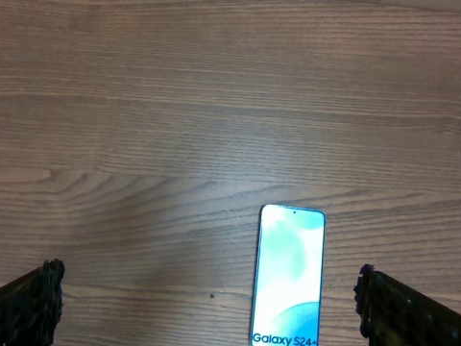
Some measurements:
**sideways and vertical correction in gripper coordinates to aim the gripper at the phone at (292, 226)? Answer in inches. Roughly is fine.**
It's 4 inches to the right and 5 inches down.

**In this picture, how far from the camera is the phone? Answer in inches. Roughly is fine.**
Roughly 14 inches from the viewpoint.

